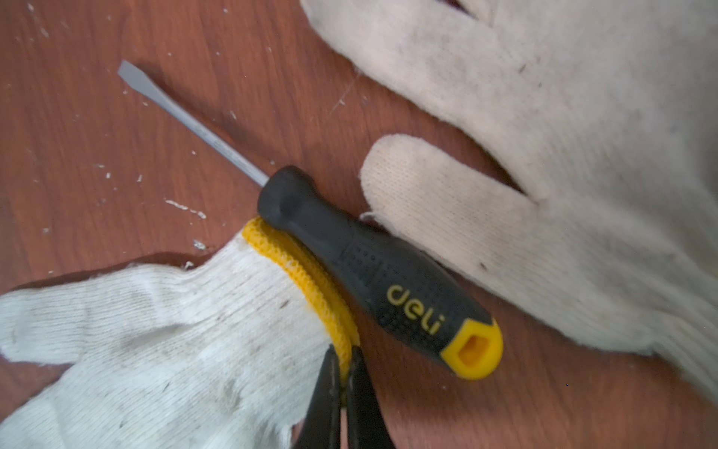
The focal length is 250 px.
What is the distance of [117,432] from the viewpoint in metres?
0.096

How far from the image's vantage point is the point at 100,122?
0.099 m

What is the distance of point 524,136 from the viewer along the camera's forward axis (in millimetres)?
78

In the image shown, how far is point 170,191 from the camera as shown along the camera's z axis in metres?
0.098

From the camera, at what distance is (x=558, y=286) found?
8.1cm

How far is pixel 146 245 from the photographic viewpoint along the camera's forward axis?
10.2 centimetres

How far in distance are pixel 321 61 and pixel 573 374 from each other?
137 millimetres

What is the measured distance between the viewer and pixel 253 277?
8.9 cm

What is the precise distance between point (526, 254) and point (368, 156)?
5.9 centimetres

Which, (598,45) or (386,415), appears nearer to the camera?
(598,45)

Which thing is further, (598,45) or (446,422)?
(446,422)

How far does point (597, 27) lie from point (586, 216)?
0.169ft

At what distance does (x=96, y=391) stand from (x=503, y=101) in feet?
0.570

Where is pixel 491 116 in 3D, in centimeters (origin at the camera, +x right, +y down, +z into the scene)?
(4.6, -3.0, 7.9)

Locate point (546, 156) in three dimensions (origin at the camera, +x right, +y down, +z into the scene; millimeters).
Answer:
(62, -18, 78)

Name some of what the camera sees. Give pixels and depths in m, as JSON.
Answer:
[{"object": "black-handled screwdriver", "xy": [373, 279], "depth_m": 0.073}]

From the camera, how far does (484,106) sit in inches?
3.10

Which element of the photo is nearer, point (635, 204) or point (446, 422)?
point (635, 204)
